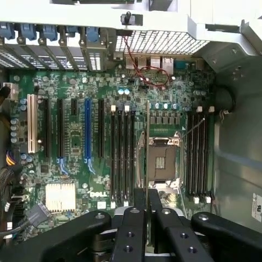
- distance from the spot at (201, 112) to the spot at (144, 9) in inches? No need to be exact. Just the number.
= 7
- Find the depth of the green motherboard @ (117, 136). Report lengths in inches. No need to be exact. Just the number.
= 13
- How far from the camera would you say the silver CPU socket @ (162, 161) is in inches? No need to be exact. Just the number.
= 14
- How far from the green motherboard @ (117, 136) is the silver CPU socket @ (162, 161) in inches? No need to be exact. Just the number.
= 3
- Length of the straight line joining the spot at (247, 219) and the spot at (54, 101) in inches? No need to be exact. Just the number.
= 13
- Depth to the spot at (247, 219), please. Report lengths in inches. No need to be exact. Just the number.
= 11
